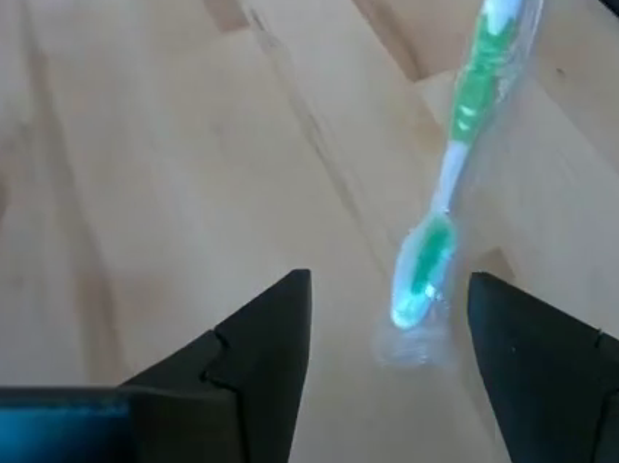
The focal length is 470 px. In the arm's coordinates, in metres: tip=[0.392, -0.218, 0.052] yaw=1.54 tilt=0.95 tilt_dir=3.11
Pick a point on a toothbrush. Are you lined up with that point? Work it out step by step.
Toothbrush: pixel (428, 245)
Going straight down, the gripper lands at: (383, 346)
Error right in the image ~ 0.014 m
Error up in the image ~ 0.024 m
Image right, in the arm's axes = (cos(yaw), sin(yaw)) = (cos(1.54), sin(1.54)) = (0.031, 1.000)
Image up, in the arm's axes = (-sin(yaw), cos(yaw)) = (-1.000, 0.031)
Move = error right * image right + error up * image up = 0.014 * (0.031, 1.000) + 0.024 * (-1.000, 0.031) = (-0.024, 0.015) m
Goal = tip + move = (0.392, -0.218) + (-0.024, 0.015) = (0.368, -0.203) m
Distance to move = sqrt((-0.024)**2 + 0.015**2) = 0.028 m
Lined up (within 0.02 m)? 0.028 >= 0.02, so no
